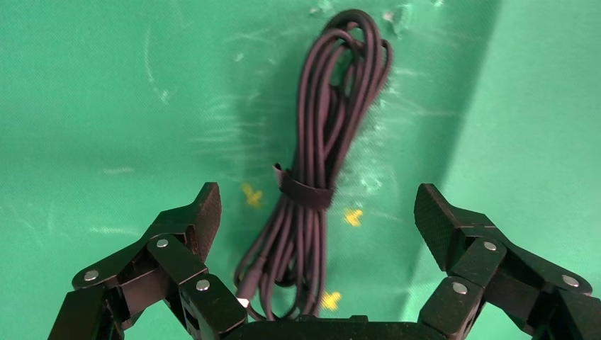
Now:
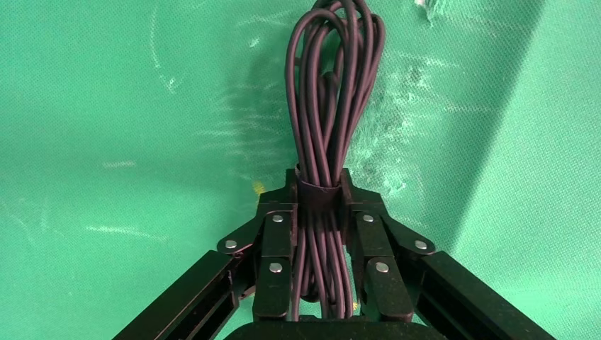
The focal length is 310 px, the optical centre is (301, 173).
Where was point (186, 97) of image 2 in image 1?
[178, 108]
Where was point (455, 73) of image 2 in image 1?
[422, 81]
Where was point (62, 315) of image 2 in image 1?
hidden
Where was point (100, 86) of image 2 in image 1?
[99, 100]
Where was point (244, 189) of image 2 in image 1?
[233, 190]
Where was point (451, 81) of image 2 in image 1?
[419, 89]
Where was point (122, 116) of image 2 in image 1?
[120, 126]
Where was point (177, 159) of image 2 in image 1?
[172, 164]
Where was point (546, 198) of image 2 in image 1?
[509, 192]
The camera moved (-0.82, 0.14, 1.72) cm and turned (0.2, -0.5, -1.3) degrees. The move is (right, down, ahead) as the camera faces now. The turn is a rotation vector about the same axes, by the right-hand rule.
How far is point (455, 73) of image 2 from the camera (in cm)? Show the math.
Match in image 1: (422, 81)
Lens distortion: small
Corrected for the turn = (422, 81) rotated by (-0.2, 0.5, 1.3) degrees = (427, 85)
Parallax in x = 427 - 455 = -28 px
Pixels from centre = 427 - 301 = 126 px
Depth = (focal length * move right - pixels from centre * move ahead) / parallax = (310 * (-0.82) - 126 * 1.72) / (-28) = (-254.2 - 216.72) / (-28) = -470.92 / (-28) = 16.8 cm
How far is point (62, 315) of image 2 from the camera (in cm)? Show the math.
Match in image 1: hidden, so can't triangulate
Depth: about 19.9 cm
